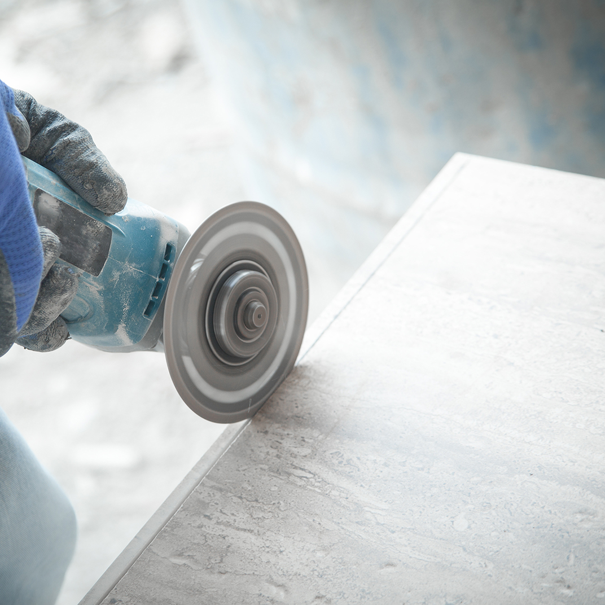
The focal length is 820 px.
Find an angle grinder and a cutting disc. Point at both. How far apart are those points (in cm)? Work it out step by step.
Angle grinder: at (185, 293), depth ≈ 44.4 cm
Cutting disc: at (235, 312), depth ≈ 46.2 cm
Gap across the image ≈ 3.0 cm
Depth gap = 46.2 − 44.4 = 1.8 cm
Straight-line distance = √(gap across the image² + depth gap²) = √(3.0² + 1.8²) = 3.5 cm
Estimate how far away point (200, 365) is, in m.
0.458
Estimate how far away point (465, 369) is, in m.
0.476
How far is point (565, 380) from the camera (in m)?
0.461
